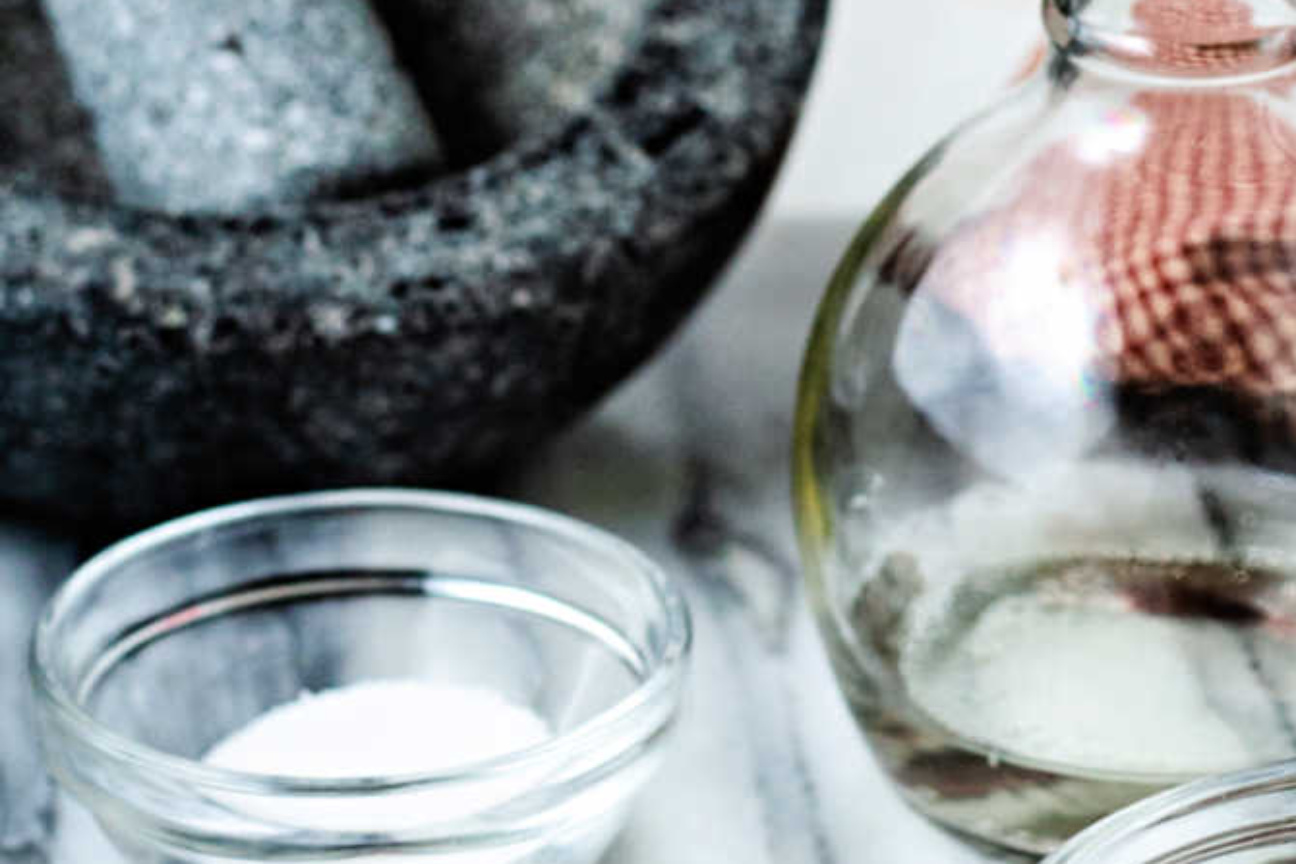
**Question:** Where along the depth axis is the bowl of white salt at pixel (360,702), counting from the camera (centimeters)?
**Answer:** 69.5

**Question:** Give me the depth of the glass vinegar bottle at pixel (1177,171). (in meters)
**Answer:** 0.660

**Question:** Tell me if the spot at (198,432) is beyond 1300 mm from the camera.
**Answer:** No

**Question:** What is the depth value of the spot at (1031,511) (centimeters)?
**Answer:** 68.2

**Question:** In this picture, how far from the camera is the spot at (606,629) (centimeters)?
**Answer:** 70.3

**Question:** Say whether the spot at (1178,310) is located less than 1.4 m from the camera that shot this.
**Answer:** Yes

